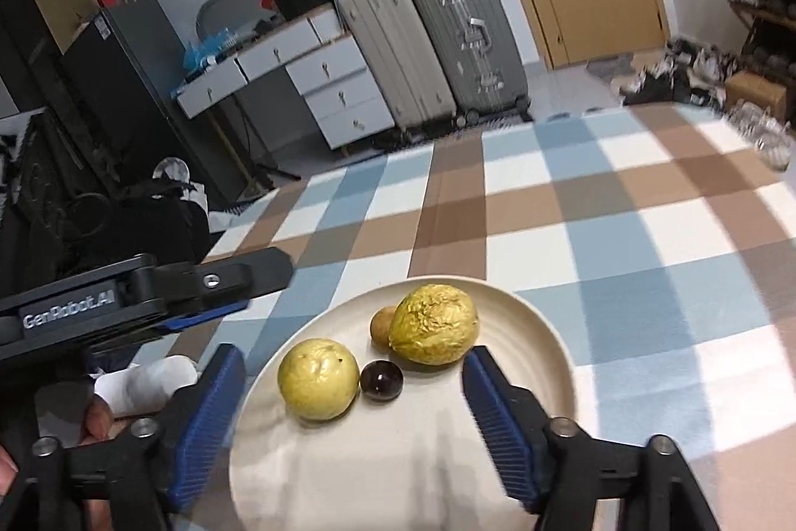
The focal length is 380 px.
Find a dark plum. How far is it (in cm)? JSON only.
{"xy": [381, 380], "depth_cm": 20.6}
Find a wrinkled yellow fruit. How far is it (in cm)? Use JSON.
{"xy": [435, 322], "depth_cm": 19.5}
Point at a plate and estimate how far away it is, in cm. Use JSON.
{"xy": [384, 502], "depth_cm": 16.6}
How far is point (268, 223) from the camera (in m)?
0.51
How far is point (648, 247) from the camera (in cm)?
20.4
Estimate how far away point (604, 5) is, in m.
1.38
